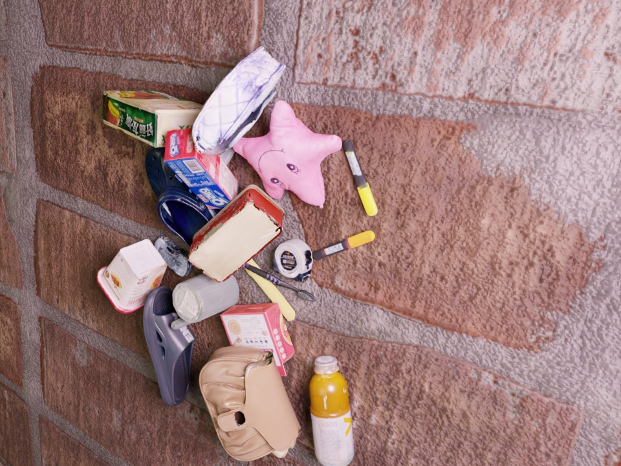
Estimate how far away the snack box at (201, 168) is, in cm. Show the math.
Edges: (166, 133), (232, 199)
Actual size across the view ~ 15.6 cm
Size in the image = sqrt((232 - 166)**2 + (199 - 133)**2) = 93 px
Focal length ~ 590 px
Distance = focal length * actual size / size in the image = 590 * 15.6 / 93 = 99.0 cm
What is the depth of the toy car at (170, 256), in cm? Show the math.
Edges: (161, 236), (186, 275)
Actual size across the view ~ 9.6 cm
Size in the image = sqrt((186 - 161)**2 + (275 - 236)**2) = 46 px
Distance = focal length * actual size / size in the image = 590 * 9.6 / 46 = 123.1 cm
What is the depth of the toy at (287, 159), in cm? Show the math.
Edges: (232, 146), (323, 206)
Actual size across the view ~ 17.3 cm
Size in the image = sqrt((323 - 232)**2 + (206 - 146)**2) = 109 px
Distance = focal length * actual size / size in the image = 590 * 17.3 / 109 = 93.6 cm
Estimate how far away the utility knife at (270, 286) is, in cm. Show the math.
Edges: (248, 262), (294, 319)
Actual size across the view ~ 13.3 cm
Size in the image = sqrt((294 - 248)**2 + (319 - 262)**2) = 73 px
Distance = focal length * actual size / size in the image = 590 * 13.3 / 73 = 107.5 cm
